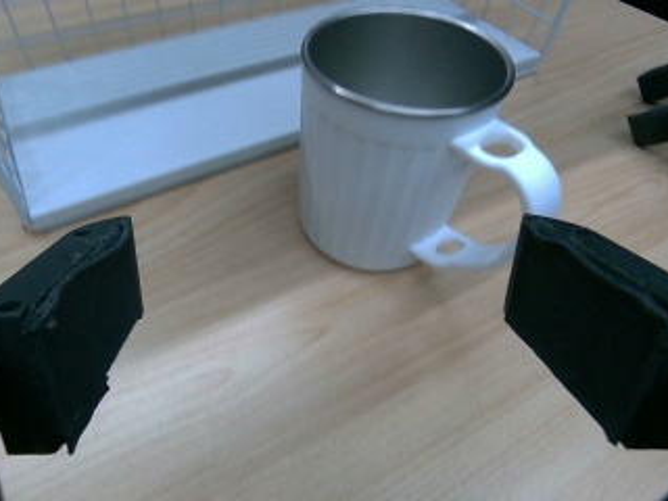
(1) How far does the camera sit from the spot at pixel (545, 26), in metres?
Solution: Roughly 0.450 metres.
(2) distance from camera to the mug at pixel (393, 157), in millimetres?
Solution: Roughly 178 millimetres.
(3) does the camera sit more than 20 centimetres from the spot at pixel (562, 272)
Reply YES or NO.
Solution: NO.
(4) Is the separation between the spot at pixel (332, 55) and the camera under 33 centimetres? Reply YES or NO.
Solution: YES.
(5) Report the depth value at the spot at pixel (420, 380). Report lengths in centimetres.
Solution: Roughly 20.6 centimetres.
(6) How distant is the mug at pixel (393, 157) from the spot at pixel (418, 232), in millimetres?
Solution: Roughly 50 millimetres.
